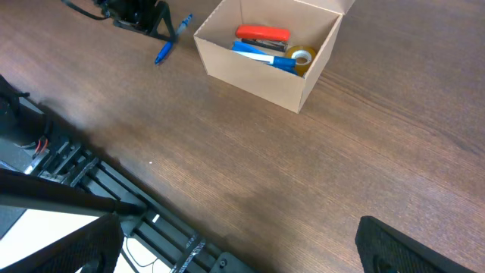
Relative to the gripper, is the yellow tape roll at x=300, y=52 on the right or the left in this photo? Right.
is the box at x=311, y=17 on the left or right of the robot's hand in this shot? Right.
